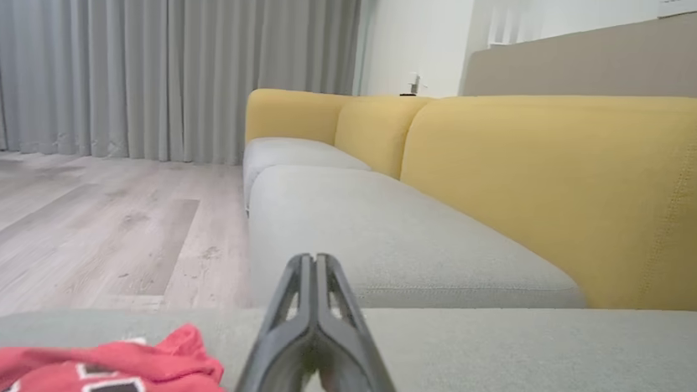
### Order the spot at x=27, y=256 and the spot at x=405, y=9 by distance to the camera: which is closest?
spot at x=27, y=256

### Order the spot at x=647, y=296 and the spot at x=540, y=73 by distance to the camera: which is closest?
spot at x=647, y=296

### Order the spot at x=578, y=35 and the spot at x=395, y=75 by distance to the camera: which is closest?
spot at x=578, y=35

### Range to the spot at x=106, y=74 in centimetres? Number only.
319

